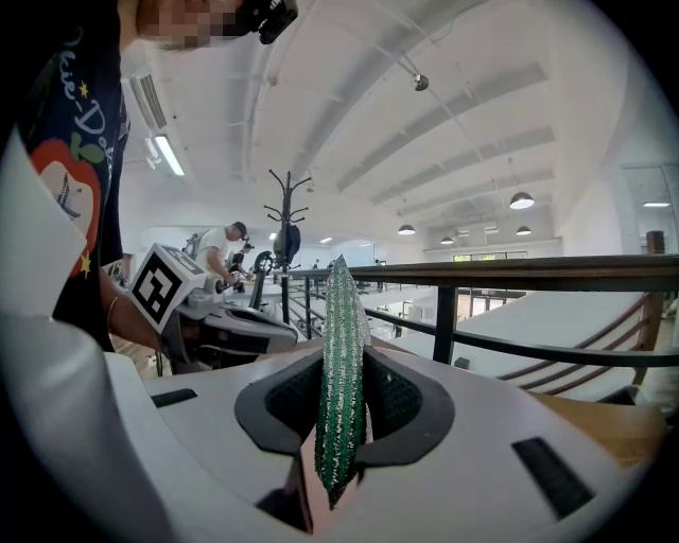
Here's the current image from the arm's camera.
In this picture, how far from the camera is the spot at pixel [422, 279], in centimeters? 52.7 cm
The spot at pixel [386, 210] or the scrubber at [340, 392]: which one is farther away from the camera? The spot at pixel [386, 210]
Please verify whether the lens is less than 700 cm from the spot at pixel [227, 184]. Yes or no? Yes
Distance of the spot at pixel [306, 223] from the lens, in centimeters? 436.0 cm
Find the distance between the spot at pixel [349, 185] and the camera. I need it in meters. 4.273 m
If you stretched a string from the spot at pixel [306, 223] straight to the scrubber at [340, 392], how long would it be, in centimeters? 464.1 cm
